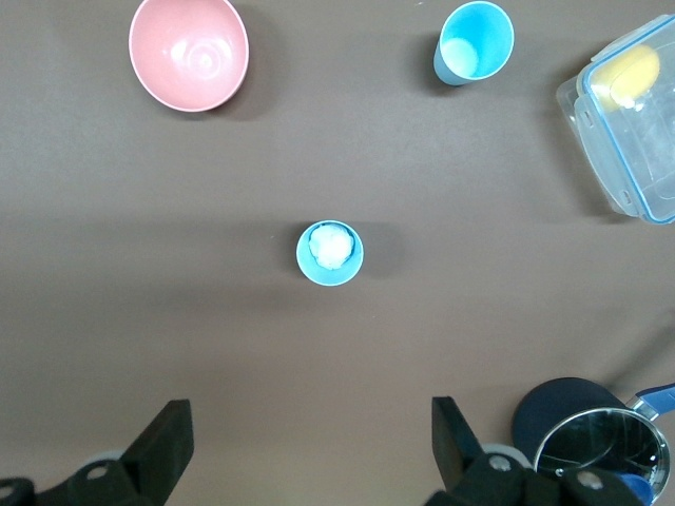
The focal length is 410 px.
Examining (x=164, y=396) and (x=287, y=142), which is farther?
(x=164, y=396)

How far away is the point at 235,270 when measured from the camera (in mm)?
557

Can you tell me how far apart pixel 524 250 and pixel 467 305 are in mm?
105

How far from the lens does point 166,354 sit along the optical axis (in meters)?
0.582

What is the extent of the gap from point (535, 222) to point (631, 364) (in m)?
0.254

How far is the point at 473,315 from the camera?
564mm

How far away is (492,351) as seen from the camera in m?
0.574

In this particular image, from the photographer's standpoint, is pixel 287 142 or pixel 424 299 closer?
pixel 287 142

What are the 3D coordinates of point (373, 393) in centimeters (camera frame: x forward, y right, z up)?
(58.9, 4.9, -20.1)

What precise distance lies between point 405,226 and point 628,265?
307 millimetres

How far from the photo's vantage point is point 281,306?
0.567 m

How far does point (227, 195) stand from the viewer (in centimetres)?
53.8

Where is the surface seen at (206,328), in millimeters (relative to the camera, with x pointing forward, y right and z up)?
(574, -189, -104)

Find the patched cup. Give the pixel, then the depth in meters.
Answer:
(328,254), 0.528 meters

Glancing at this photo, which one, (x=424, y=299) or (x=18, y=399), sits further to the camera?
(x=18, y=399)

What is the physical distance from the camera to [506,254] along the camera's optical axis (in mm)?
547

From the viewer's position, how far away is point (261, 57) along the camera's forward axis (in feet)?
1.655

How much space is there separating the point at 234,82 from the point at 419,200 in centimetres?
27.2
